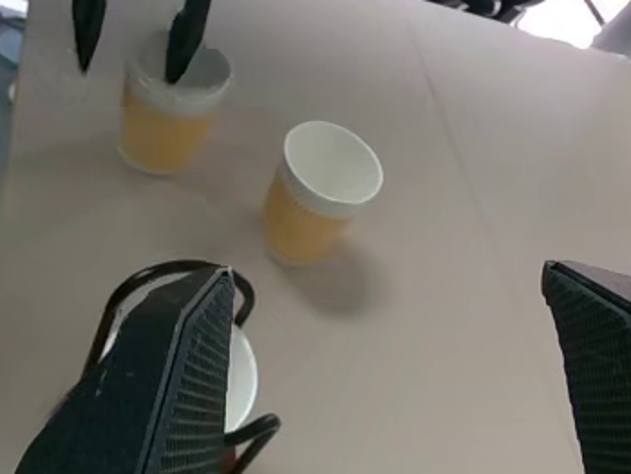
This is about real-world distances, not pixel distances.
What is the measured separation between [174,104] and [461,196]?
0.955ft

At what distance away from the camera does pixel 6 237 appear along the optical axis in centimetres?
44.4

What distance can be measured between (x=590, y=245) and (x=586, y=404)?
63.1cm

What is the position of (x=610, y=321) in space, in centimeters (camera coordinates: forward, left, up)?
(8.5, -3.4, -1.0)

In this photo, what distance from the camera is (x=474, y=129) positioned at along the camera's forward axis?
728mm

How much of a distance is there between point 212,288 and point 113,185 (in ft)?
1.39

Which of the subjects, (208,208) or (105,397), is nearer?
(105,397)

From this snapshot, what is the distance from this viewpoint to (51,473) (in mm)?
66

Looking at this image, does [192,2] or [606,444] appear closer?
[606,444]

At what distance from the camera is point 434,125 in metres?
0.70

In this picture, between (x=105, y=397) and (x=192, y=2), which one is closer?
(x=105, y=397)

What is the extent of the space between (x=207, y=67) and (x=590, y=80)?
589mm

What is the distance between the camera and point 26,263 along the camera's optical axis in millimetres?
439

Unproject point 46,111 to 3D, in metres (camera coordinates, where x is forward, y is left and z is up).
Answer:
(0.517, 0.195, 0.091)

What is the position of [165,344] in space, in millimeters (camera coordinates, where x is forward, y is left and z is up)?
(79, 16, -12)

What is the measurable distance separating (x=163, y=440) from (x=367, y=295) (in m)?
0.46

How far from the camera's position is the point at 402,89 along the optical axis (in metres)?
0.72

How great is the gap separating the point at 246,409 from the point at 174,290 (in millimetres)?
297

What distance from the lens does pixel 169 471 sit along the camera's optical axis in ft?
0.23

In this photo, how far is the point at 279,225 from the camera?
1.638 ft

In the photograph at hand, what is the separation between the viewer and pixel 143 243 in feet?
1.57
